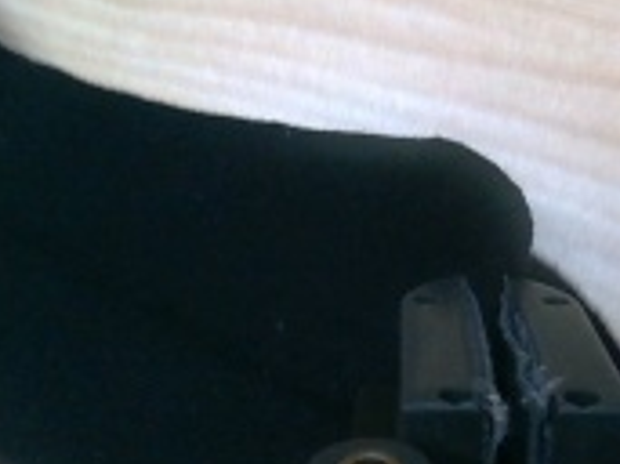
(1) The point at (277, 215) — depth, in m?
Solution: approximately 0.167 m
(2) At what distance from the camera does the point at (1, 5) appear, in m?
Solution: approximately 0.228 m
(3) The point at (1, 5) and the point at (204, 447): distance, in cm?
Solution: approximately 14.4 cm
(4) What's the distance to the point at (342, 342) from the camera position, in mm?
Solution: approximately 147 mm
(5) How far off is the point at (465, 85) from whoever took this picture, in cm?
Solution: approximately 17.4 cm
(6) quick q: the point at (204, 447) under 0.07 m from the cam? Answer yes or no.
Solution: no
